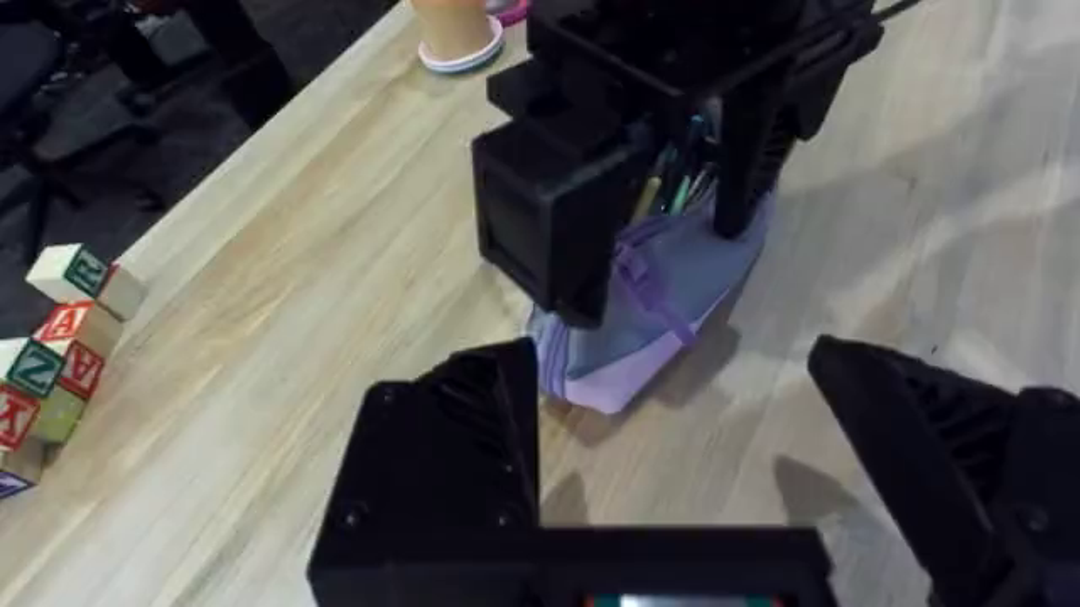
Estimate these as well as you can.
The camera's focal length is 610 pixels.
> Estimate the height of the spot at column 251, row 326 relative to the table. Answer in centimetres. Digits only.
0.0
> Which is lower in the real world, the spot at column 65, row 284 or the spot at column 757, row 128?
spot at column 65, row 284
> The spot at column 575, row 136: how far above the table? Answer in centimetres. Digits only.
17.5
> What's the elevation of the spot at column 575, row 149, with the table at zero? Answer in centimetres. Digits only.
17.5
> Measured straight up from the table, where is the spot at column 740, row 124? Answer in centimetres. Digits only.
13.6
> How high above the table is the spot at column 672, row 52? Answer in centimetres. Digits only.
18.2
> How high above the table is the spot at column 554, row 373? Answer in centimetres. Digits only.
3.4
